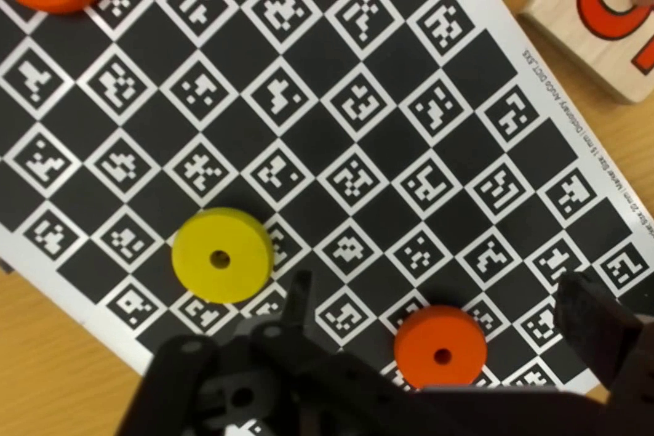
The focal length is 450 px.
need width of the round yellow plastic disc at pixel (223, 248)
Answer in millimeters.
37 millimeters.
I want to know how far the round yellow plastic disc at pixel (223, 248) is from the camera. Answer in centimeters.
16.4 centimeters.
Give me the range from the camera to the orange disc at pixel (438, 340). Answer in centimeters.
17.7 centimeters.
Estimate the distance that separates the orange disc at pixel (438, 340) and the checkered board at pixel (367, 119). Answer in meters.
0.090 meters.
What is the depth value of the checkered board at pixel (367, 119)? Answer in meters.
0.163 meters.
